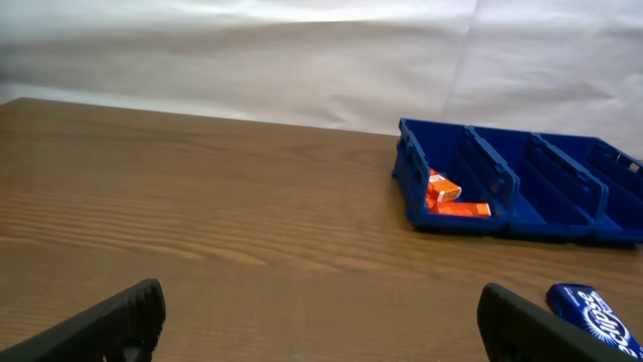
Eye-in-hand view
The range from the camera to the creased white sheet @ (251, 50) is 0.544 meters.
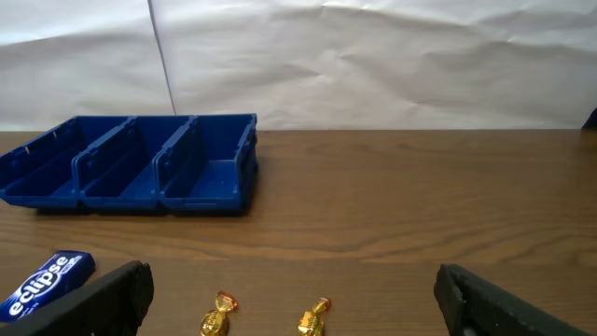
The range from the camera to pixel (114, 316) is 0.079 meters.
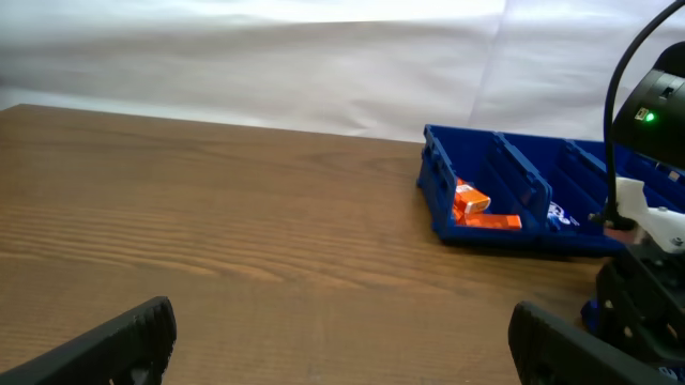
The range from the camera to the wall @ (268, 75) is 0.562 meters.
